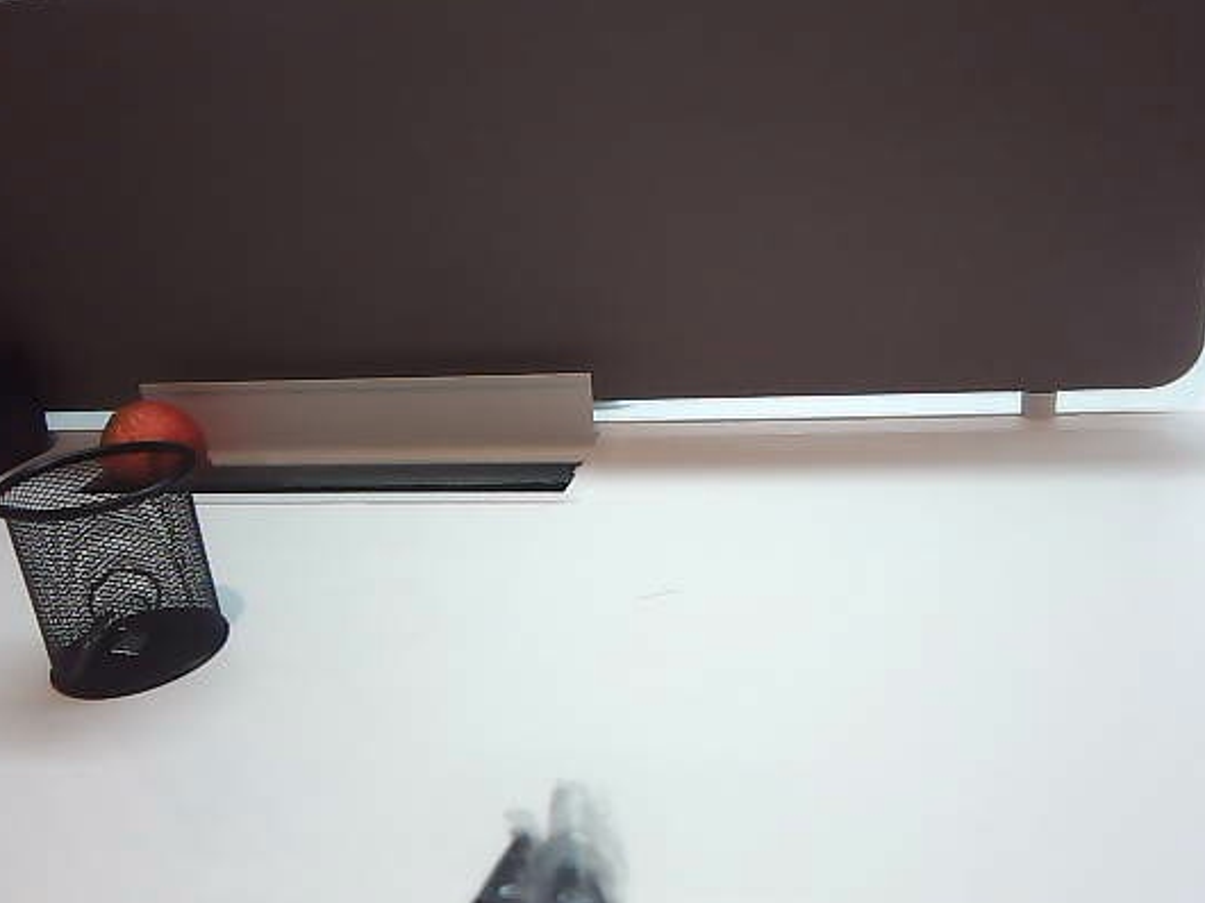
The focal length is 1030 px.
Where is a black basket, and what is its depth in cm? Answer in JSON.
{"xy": [101, 519], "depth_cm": 46.9}
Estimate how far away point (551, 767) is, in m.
0.414
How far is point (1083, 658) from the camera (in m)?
0.458
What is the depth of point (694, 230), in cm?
72.7
